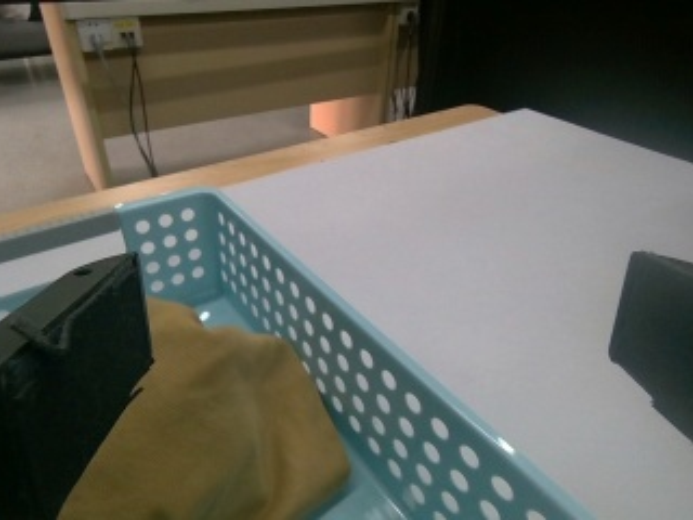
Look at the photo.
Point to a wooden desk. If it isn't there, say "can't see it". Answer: column 228, row 66
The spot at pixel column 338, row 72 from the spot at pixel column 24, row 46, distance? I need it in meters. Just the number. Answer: 2.33
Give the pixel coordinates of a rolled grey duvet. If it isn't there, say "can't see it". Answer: can't see it
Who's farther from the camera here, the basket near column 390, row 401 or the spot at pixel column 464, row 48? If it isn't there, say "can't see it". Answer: spot at pixel column 464, row 48
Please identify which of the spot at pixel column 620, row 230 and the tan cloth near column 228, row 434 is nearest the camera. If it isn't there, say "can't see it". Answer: tan cloth near column 228, row 434
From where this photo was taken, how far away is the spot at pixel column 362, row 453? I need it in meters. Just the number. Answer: 0.24
